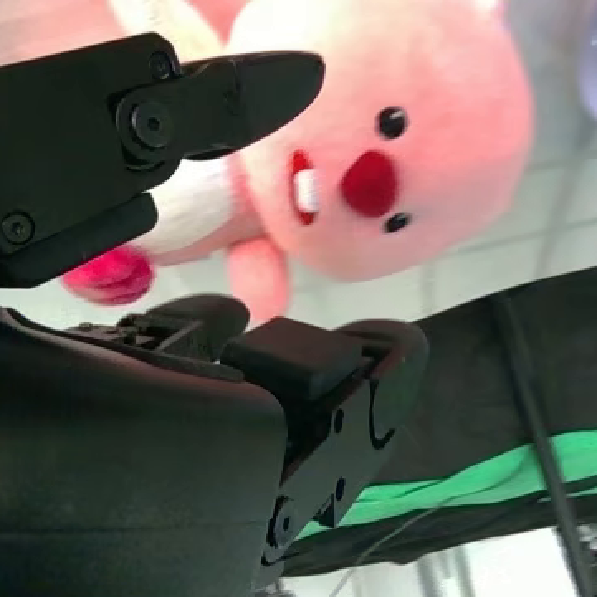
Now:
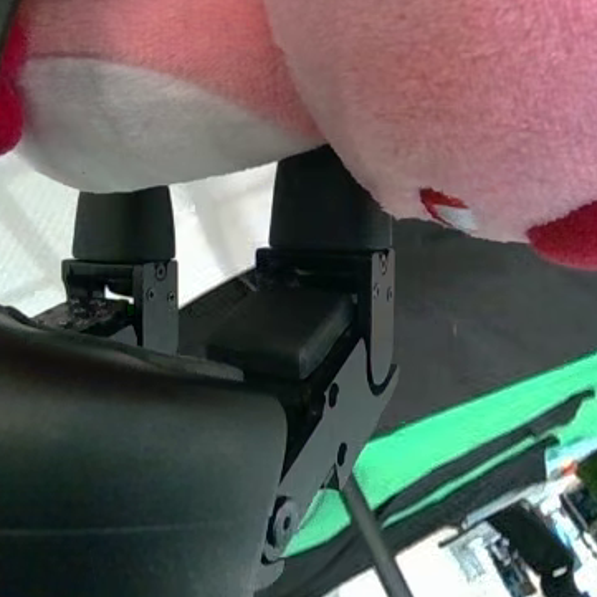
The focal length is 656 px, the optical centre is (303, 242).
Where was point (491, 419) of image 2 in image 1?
out of view
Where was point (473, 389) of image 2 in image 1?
out of view
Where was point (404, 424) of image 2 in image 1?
out of view
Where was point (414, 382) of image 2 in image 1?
out of view
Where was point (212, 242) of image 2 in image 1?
[531, 250]
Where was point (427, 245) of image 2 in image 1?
out of view
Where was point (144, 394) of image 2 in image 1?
on the gripper
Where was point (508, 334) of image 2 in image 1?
out of view
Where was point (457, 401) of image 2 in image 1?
out of view
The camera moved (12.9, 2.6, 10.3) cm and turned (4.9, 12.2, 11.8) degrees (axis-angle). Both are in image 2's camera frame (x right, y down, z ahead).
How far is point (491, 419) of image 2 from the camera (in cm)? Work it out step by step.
Same point in image 1: out of view, so can't triangulate
Depth ≈ 81.6 cm
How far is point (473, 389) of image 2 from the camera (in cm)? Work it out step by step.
Same point in image 1: out of view, so can't triangulate
Depth ≈ 74.2 cm
